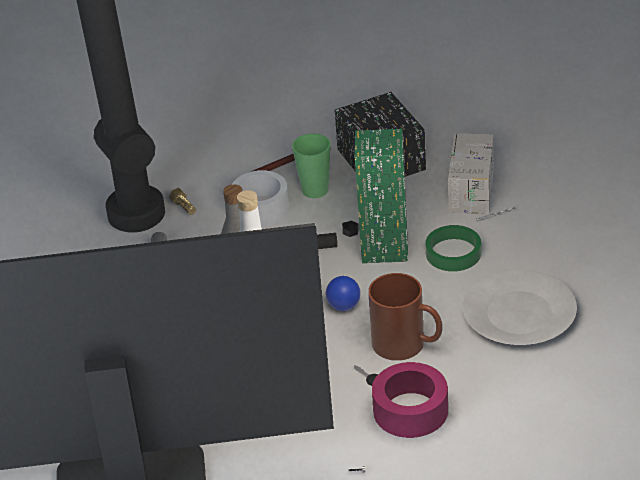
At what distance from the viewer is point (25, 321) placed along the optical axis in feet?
7.894

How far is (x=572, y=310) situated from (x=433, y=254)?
0.850ft

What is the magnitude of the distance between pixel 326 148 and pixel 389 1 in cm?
61.6

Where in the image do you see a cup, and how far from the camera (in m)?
(312, 163), 3.100 m

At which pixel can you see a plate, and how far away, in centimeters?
(519, 307), 289.5 centimeters

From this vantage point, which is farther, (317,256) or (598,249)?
(598,249)

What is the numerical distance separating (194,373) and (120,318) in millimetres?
145

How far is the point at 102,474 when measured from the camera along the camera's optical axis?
8.736 ft

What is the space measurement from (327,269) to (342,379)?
26.7cm

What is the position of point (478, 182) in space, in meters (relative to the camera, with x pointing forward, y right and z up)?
(3.051, 0.268, 0.097)

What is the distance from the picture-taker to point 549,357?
2807mm

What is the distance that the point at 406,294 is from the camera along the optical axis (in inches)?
111.72

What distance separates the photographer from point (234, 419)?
2.561m

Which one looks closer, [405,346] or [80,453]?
[80,453]

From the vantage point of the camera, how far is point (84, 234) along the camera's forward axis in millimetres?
3123

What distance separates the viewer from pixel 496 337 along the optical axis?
9.280 feet

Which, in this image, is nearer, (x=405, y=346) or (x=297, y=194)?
(x=405, y=346)

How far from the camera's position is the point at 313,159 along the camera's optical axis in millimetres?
3094

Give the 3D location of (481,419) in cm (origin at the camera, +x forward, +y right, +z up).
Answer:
(271.2, 24.3, -27.0)
